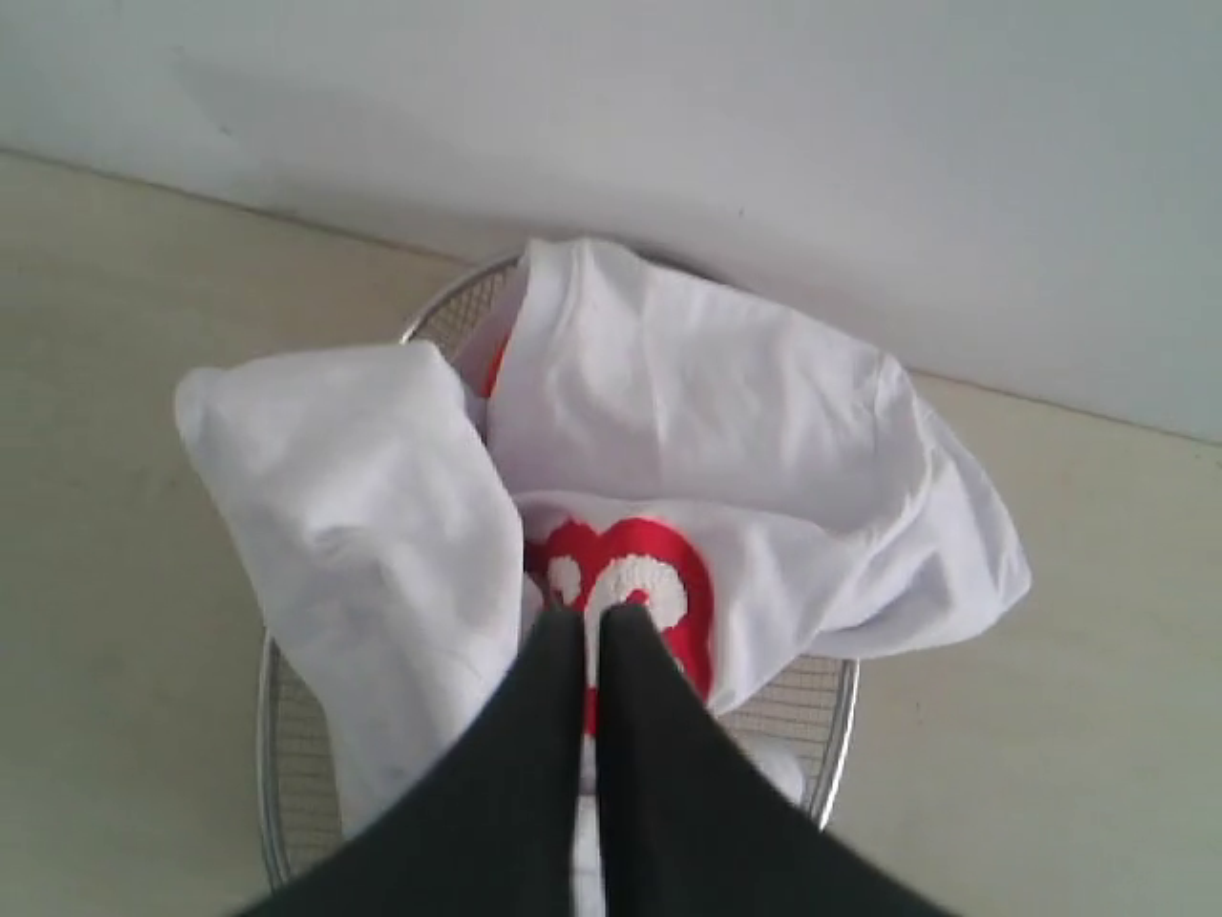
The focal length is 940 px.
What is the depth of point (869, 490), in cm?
31.8
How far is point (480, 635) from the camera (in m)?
0.272
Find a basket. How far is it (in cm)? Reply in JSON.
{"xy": [804, 711], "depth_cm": 38.9}
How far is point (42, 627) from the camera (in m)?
0.388
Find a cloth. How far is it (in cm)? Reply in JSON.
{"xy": [346, 469], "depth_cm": 28.7}
